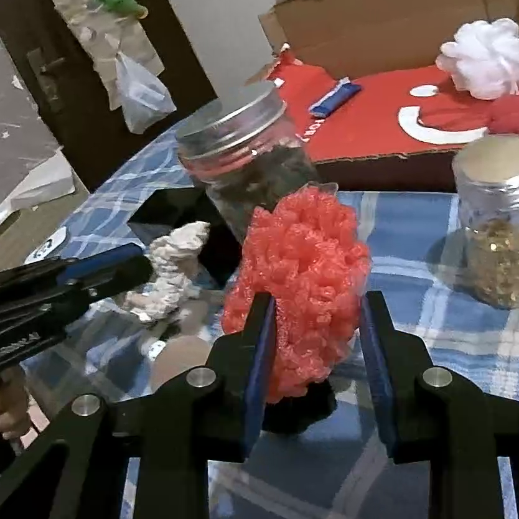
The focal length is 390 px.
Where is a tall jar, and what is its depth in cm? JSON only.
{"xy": [241, 146], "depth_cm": 16.8}
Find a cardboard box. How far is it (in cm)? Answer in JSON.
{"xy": [382, 20], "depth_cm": 44.5}
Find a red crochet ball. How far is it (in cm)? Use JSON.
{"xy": [303, 253], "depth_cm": 12.3}
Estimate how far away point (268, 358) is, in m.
0.09
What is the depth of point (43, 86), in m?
1.08
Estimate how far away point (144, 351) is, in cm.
23.9
